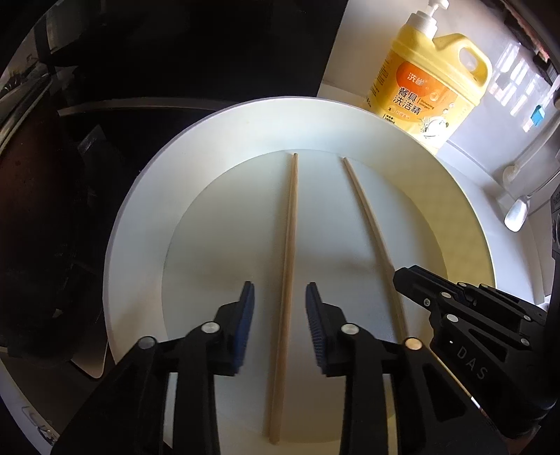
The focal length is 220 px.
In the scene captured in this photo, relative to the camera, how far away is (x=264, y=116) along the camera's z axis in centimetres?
15.3

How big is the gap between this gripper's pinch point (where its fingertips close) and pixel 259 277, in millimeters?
20

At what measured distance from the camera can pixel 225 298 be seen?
0.134 metres

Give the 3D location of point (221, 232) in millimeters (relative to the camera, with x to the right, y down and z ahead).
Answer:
(-43, -1, 153)

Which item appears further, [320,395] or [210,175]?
[210,175]

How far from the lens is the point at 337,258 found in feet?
0.523

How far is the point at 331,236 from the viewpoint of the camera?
0.545ft

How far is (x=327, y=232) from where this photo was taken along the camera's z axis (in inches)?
6.58

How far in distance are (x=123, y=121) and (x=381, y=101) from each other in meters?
0.357

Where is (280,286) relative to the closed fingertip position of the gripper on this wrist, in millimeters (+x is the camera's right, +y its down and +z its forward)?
(1, 1, 13)

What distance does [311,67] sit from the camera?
18.6cm

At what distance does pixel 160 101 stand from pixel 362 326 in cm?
37.6

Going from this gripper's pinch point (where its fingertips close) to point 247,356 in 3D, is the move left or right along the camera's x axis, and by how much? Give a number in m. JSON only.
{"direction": "left", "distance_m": 0.021}

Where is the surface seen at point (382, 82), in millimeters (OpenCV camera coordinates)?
(120, -178, 184)

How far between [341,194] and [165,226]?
0.482 ft

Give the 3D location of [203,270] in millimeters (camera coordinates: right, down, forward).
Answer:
(-53, 25, 139)

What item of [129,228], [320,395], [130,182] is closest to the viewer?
[129,228]

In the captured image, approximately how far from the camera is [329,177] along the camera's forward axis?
189 mm

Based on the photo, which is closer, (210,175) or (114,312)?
(114,312)

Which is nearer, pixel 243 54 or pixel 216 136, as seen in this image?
pixel 216 136

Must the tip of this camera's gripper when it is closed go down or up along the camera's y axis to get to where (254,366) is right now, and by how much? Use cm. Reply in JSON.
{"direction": "down", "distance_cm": 5.0}

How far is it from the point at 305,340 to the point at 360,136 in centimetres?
18.3

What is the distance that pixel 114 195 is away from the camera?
12.5 cm

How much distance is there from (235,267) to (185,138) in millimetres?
93

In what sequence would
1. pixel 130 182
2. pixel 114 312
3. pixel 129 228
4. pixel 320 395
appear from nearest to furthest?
pixel 114 312
pixel 129 228
pixel 320 395
pixel 130 182

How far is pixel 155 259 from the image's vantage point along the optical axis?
0.125 metres

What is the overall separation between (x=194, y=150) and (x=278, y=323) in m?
0.130
